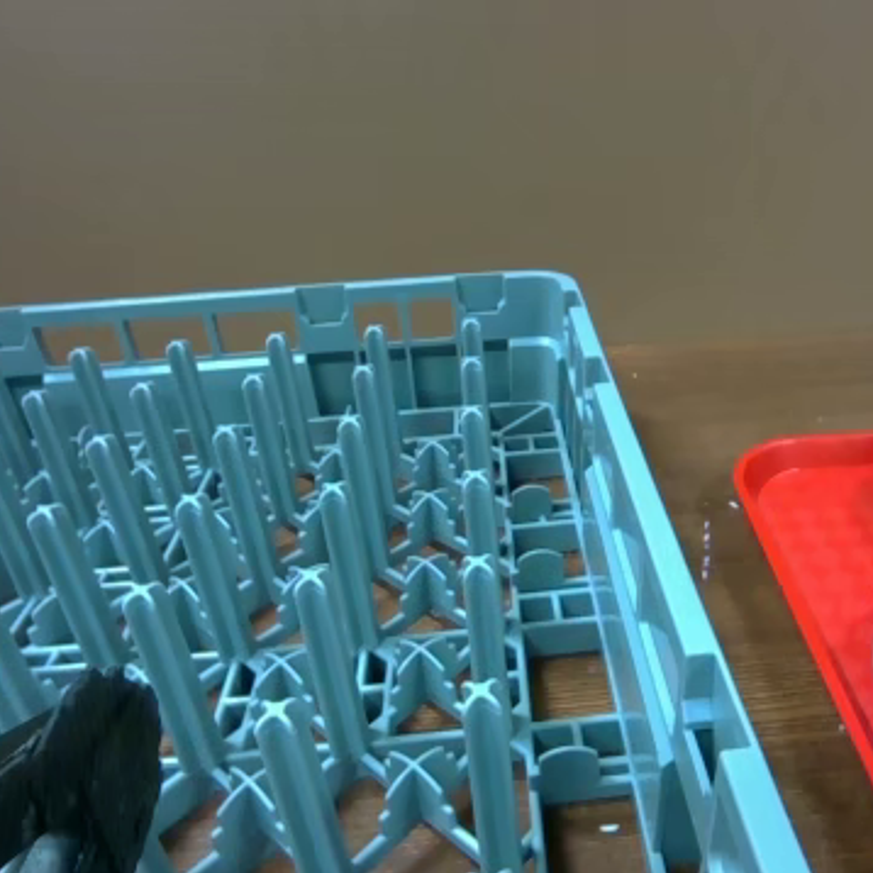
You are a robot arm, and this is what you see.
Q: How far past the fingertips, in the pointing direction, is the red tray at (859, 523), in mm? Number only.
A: 276
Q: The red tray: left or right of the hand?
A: right
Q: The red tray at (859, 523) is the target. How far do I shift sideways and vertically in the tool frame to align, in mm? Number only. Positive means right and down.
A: 159, 144
